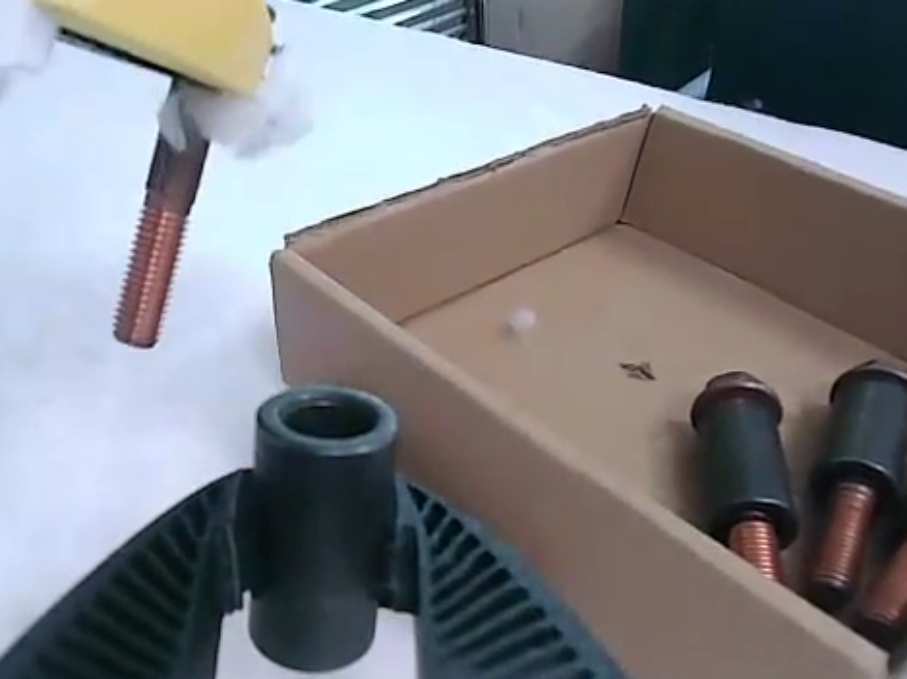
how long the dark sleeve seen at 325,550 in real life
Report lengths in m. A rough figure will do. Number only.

0.04

